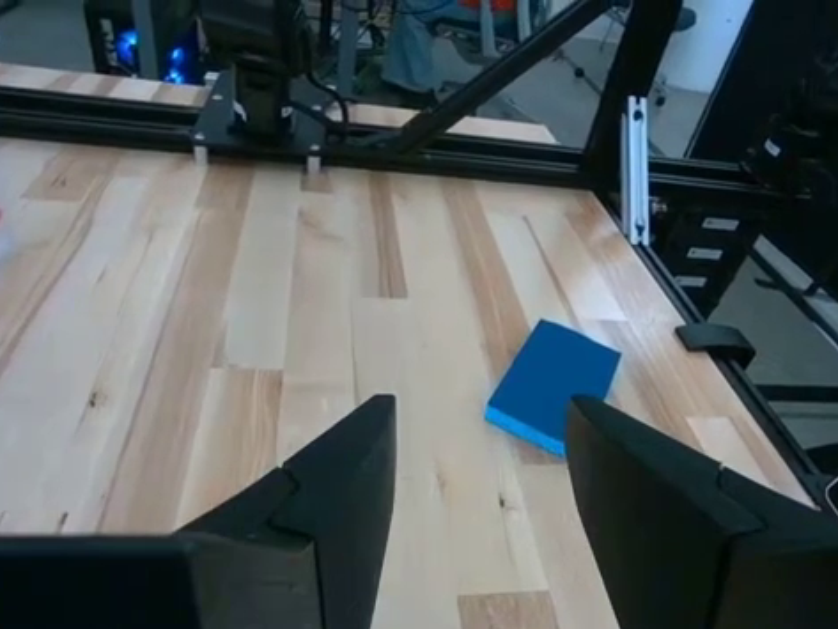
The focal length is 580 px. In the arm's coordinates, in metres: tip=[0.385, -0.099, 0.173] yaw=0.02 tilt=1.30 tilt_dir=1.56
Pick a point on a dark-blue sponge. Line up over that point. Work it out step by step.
Dark-blue sponge: at (551, 383)
Where the gripper would land: below the picture
Gap right in the picture ≈ 0.083 m
Gap up in the picture ≈ 0.200 m
Picture right, in the arm's axes = (cos(yaw), sin(yaw)) = (cos(0.02), sin(0.02)) = (1.000, 0.020)
Picture up, in the arm's axes = (-sin(yaw), cos(yaw)) = (-0.020, 1.000)
Move = gap right * picture right + gap up * picture up = 0.083 * (1.000, 0.020) + 0.200 * (-0.020, 1.000) = (0.079, 0.202) m
Target = tip + move = (0.385, -0.099) + (0.079, 0.202) = (0.464, 0.103) m
Distance to move = sqrt(0.079^2 + 0.202^2) = 0.217 m
Lined up already (within 0.02 m)? 0.217 >= 0.02, so no
